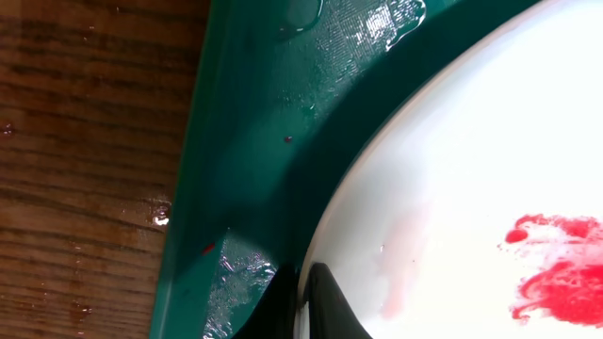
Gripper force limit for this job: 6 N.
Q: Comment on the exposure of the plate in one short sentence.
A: The plate is very bright and looks overexposed in places.
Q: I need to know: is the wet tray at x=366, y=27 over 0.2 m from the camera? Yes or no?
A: no
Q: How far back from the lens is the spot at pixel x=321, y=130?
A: about 0.083 m
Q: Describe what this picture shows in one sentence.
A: A white plate with red smears sits on a wet dark green tray on a brown wooden surface, with the dark tips of a gripper at the bottom edge.
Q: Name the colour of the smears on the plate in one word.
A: Red
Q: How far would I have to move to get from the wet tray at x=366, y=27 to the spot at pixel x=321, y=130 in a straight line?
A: about 0.028 m
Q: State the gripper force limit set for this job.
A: 6 N
